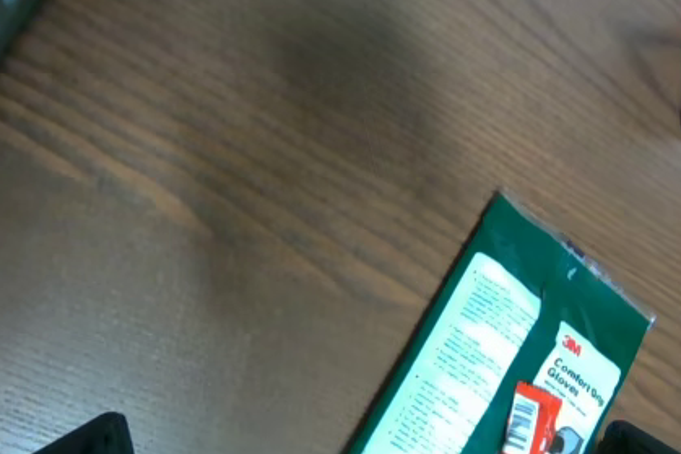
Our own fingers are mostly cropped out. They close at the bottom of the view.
Measured along the approach axis, the fingertips are short of the green packet @ (x=529, y=321) by 19.3 centimeters.
The distance separating the orange-edged packet @ (x=535, y=402) from the fingertips is 23.3 centimeters.
With respect to the fingers, the green packet @ (x=529, y=321) is located on the right.
